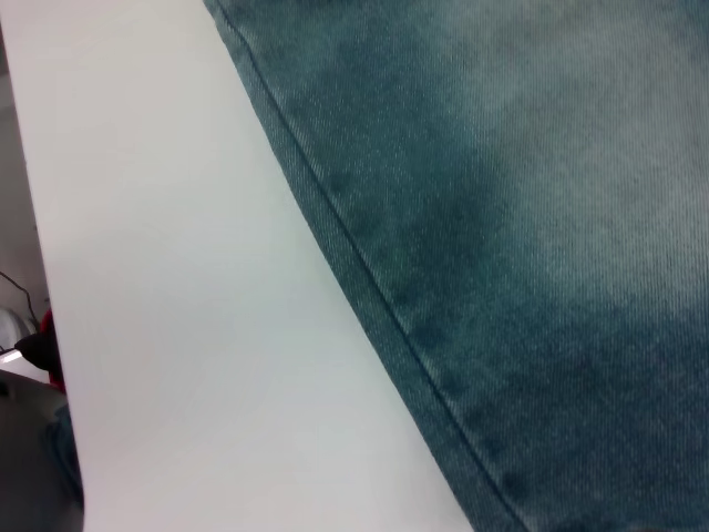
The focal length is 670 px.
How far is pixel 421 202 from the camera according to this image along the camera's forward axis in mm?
232

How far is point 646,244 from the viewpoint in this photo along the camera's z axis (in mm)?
213

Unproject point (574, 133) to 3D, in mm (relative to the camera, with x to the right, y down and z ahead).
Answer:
(72, -46, 230)

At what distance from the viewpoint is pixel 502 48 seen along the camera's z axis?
0.811ft

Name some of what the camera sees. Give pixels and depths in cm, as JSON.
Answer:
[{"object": "shorts", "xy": [532, 222], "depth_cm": 22.3}]

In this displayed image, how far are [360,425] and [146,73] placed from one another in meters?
0.178

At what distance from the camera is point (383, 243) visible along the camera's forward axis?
9.04 inches

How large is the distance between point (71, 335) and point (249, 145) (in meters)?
0.098

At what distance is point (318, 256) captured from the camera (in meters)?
0.243

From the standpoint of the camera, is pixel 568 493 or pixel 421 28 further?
pixel 421 28

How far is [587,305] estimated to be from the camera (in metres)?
0.210

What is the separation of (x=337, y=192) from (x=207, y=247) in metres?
0.055

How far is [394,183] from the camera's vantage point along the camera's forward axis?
0.777 ft

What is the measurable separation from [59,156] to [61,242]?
0.040 m

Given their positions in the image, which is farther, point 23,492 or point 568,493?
point 23,492

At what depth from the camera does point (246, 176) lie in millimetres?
261

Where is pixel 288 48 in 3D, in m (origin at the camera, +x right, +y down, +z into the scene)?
(-0.029, -0.087, 0.266)

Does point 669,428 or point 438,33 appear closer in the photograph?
point 669,428
